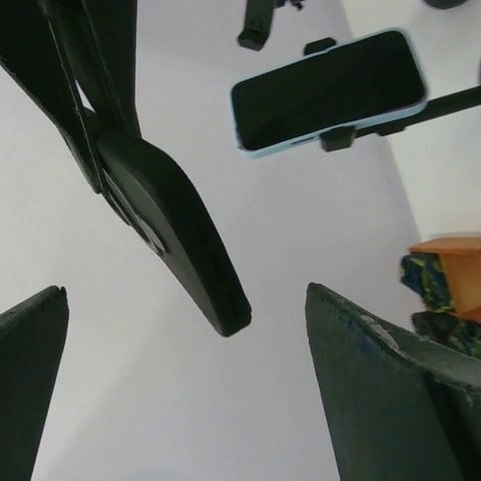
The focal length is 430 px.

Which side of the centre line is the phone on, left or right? Right.
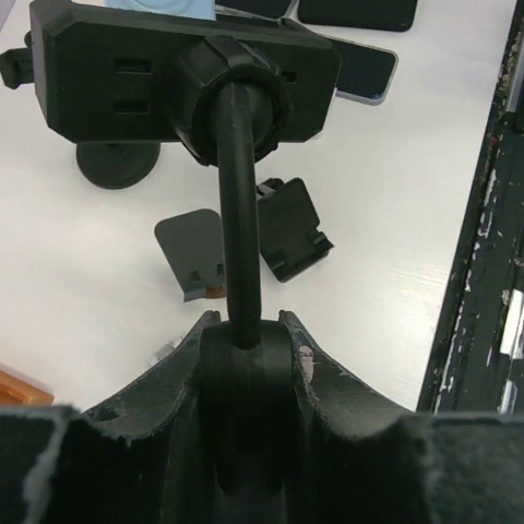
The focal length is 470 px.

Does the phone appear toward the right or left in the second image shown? Right.
